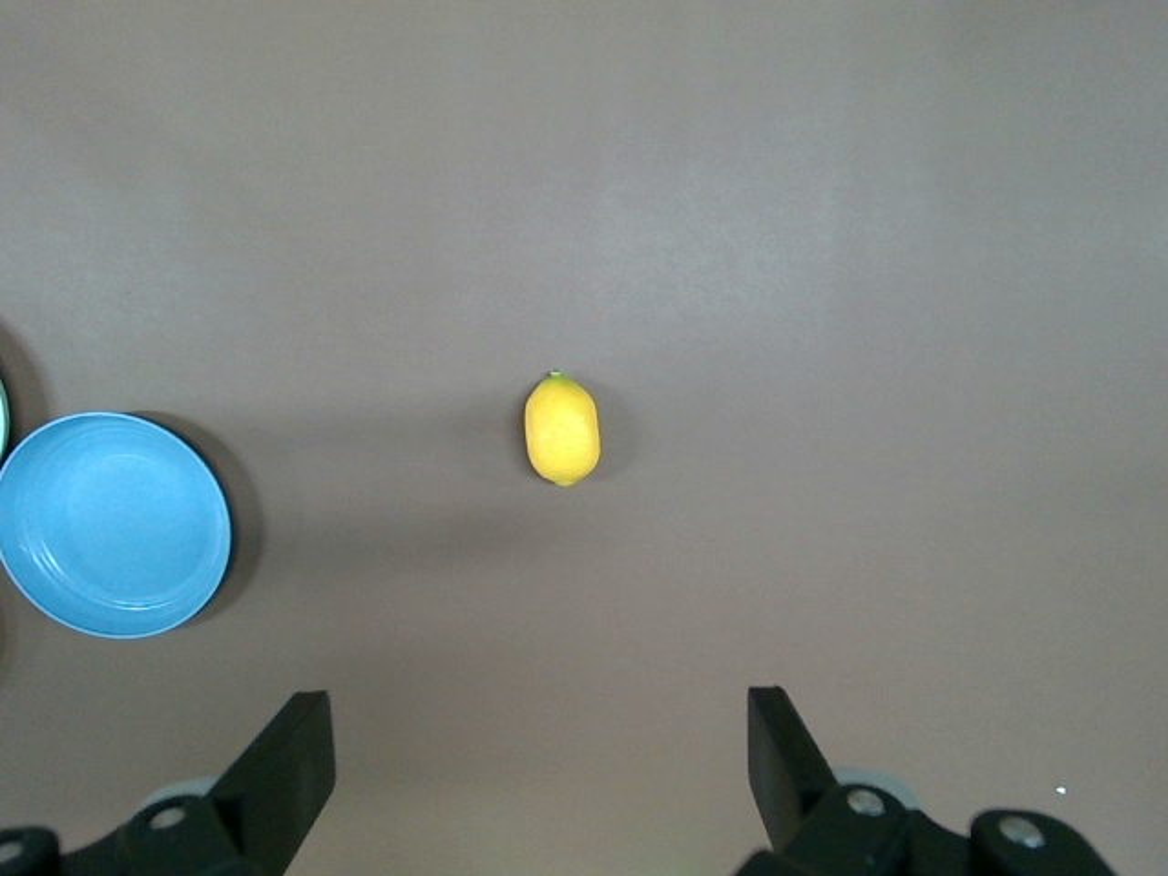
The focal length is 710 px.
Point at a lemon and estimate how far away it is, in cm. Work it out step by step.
Location: (561, 424)
Endpoints: (563, 375), (563, 486)
Apparent size = 486 - 375 = 111 px
Real size ≈ 8.9 cm
Distance from the camera = focal length · real size / apparent size = 710 · 8.9 / 111 = 56.9 cm
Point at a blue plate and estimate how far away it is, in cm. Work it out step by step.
Location: (115, 521)
Endpoints: (115, 415), (115, 637)
Apparent size = 637 - 415 = 222 px
Real size ≈ 19.4 cm
Distance from the camera = focal length · real size / apparent size = 710 · 19.4 / 222 = 62.0 cm
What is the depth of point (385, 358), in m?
0.595
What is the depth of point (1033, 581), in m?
0.631
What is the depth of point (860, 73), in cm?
56.2
